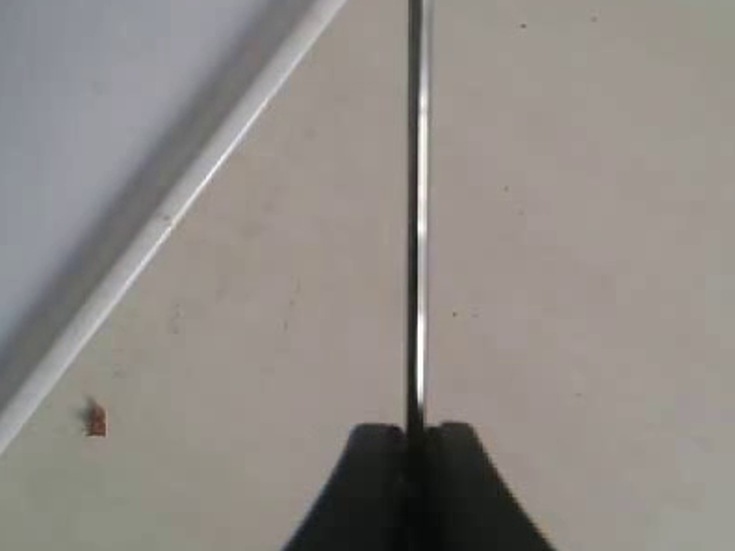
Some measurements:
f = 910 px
Question: What's the z-distance of the spot at pixel <346, 17> from the camera?
A) 39.5 centimetres
B) 26.1 centimetres
Answer: B) 26.1 centimetres

Question: Is the spot at pixel <711, 6> less than 12 centimetres from the camera?
A) Yes
B) No
Answer: B) No

Question: Between the spot at pixel <576, 95> and the spot at pixel <711, 6>, how far is it?
A) 4.8 centimetres
B) 37.0 centimetres
C) 9.4 centimetres
D) 18.7 centimetres
Answer: A) 4.8 centimetres

Question: distance camera the spot at pixel <576, 95>
A) 15.5 centimetres
B) 26.2 centimetres
Answer: B) 26.2 centimetres

Question: What's the z-distance of the spot at pixel <236, 334> from the camera?
A) 16.1 centimetres
B) 26.2 centimetres
Answer: B) 26.2 centimetres

Question: Quick check: how far is the spot at pixel <143, 446> from the spot at pixel <158, 223>?
A) 13.9 centimetres
B) 6.3 centimetres
C) 9.4 centimetres
D) 4.2 centimetres
Answer: B) 6.3 centimetres

